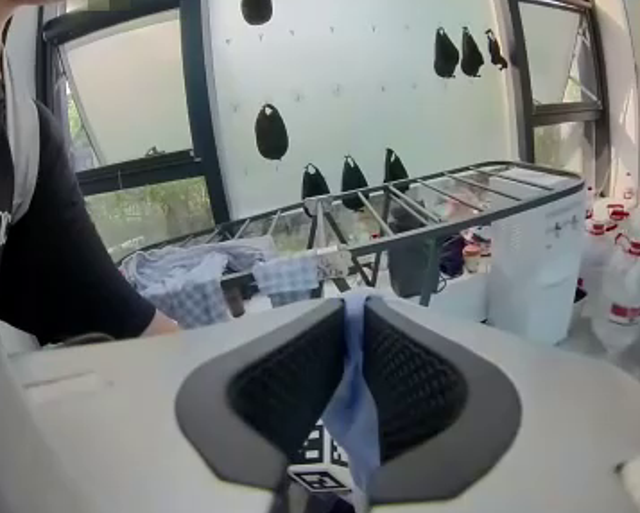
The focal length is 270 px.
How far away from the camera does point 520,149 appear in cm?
122.0

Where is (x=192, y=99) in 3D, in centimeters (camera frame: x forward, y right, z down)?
(98.9, -57.0, -62.6)

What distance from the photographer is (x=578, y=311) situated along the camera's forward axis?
104.9 cm

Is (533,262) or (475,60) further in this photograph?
(475,60)

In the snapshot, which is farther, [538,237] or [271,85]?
[271,85]

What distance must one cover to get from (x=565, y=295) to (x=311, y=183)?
1.261 metres

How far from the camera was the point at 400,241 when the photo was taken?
47.7cm

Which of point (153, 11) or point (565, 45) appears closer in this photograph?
point (153, 11)

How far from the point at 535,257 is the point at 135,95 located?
190.3 centimetres

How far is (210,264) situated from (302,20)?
1149mm

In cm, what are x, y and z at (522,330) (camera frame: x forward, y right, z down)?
(101.8, 84.2, 37.6)

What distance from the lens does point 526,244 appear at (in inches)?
34.46

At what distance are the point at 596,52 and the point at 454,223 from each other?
7.051 ft

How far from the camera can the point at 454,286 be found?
117.3cm

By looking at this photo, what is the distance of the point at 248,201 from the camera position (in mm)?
1287

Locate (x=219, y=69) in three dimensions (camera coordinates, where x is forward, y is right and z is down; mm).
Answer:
(1020, -494, -813)

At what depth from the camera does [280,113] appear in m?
1.125

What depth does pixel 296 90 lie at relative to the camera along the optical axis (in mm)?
1082

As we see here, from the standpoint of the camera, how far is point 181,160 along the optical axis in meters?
1.118

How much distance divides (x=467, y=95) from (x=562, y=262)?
3.151 feet

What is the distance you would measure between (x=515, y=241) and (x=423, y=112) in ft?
2.508
